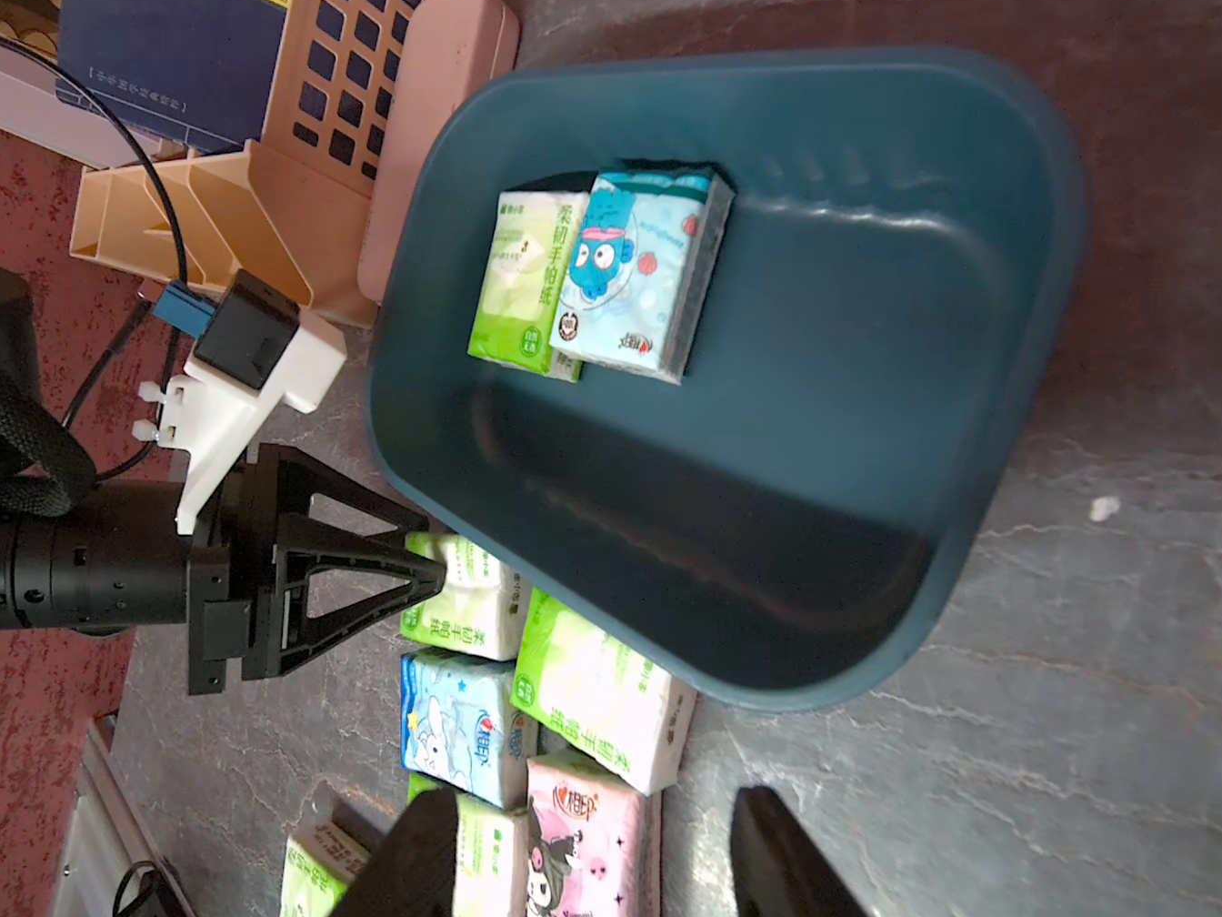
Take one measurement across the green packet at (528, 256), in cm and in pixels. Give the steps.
Real span ≈ 7.4 cm
Opposite edges: (524, 369), (531, 192)
Span in pixels = √((531 - 524)² + (369 - 192)²) = 177 px
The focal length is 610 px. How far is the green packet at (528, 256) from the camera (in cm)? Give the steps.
Depth = focal length × real span / span in pixels = 610 × 7.4 / 177 = 25.5 cm
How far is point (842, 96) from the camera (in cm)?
17.1
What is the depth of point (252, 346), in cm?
22.2
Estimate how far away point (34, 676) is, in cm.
59.2
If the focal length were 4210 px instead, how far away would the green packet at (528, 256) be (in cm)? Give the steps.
Depth = focal length × real span / span in pixels = 4210 × 7.4 / 177 = 176.0 cm
